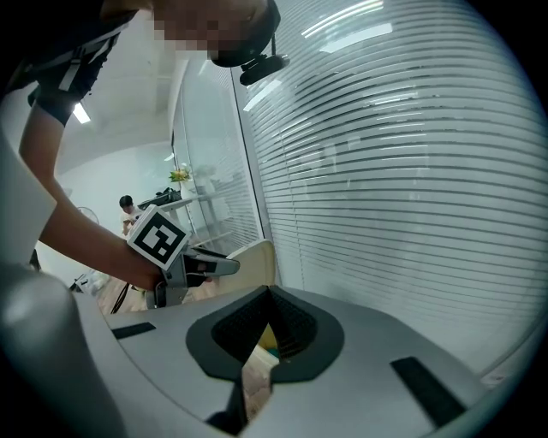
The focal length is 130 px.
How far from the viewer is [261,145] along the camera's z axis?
1.356 feet

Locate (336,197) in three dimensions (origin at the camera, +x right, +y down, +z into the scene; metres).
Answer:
(0.154, -0.052, 0.301)

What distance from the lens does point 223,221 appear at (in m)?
0.855

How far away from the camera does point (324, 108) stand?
23.4cm

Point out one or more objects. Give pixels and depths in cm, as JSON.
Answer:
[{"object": "lid", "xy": [256, 257], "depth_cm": 30.5}]

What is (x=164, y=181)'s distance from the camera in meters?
1.652

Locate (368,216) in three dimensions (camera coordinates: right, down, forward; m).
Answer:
(0.215, -0.005, 0.256)

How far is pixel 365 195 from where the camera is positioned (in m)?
0.249

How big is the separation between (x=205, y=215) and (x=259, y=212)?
83.9 centimetres

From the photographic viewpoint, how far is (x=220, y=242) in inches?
42.27

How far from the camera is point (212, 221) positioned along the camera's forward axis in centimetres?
102.3

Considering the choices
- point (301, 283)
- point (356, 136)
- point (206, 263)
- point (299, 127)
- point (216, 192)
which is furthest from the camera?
point (216, 192)

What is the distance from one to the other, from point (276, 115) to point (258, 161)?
17.1 centimetres

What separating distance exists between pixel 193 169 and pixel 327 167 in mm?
1155

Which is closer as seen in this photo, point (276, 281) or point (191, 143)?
point (276, 281)

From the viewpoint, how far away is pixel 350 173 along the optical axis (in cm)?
25.7

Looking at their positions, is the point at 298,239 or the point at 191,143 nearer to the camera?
the point at 298,239

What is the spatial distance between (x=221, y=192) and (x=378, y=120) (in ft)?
2.474
